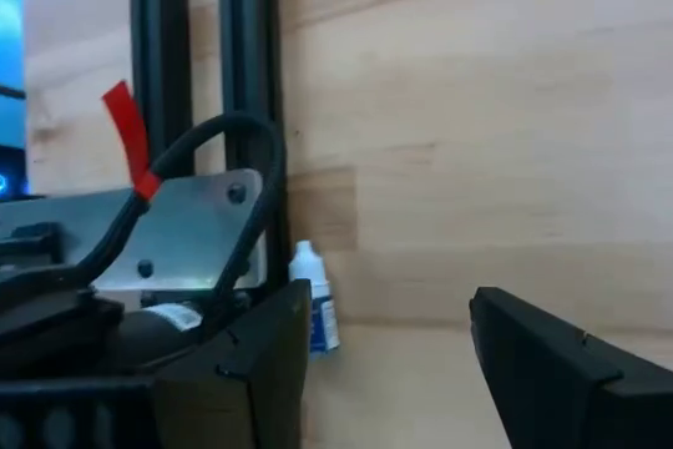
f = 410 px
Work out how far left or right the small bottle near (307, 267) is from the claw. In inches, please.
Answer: 1.3 to the left
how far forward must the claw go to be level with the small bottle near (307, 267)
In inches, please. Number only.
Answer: 2.4
